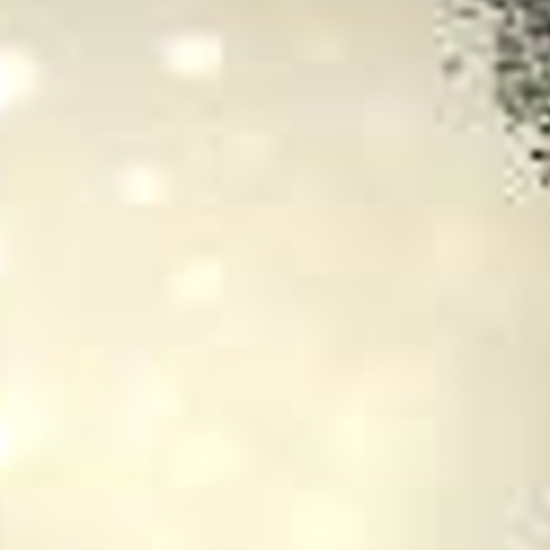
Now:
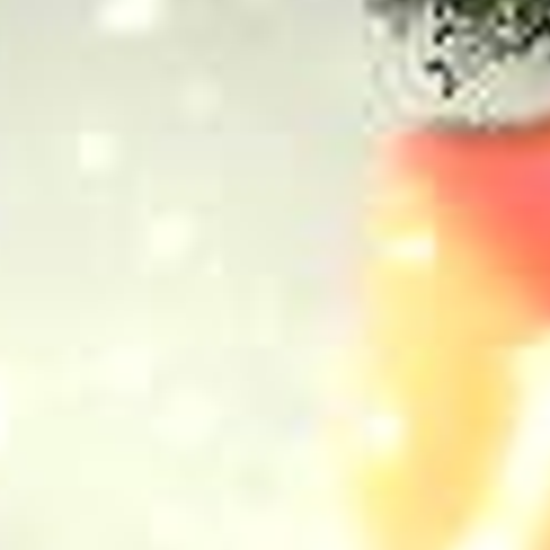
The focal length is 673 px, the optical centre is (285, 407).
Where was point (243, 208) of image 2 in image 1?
[328, 262]
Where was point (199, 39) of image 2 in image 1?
[307, 101]
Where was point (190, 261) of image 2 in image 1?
[268, 306]
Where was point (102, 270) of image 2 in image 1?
[178, 305]
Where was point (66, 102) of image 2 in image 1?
[168, 141]
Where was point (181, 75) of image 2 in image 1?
[285, 131]
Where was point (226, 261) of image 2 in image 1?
[303, 310]
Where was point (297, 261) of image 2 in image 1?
[372, 317]
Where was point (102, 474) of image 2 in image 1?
[144, 501]
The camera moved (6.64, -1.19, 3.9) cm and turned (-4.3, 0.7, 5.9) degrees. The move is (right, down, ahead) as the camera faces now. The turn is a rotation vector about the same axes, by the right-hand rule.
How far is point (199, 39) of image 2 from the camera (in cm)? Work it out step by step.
In image 1: (307, 101)
Lens distortion: too large to triangulate
Depth ≈ 63.3 cm
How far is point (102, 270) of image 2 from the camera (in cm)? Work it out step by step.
In image 1: (178, 305)
Lens distortion: too large to triangulate
Depth ≈ 85.6 cm
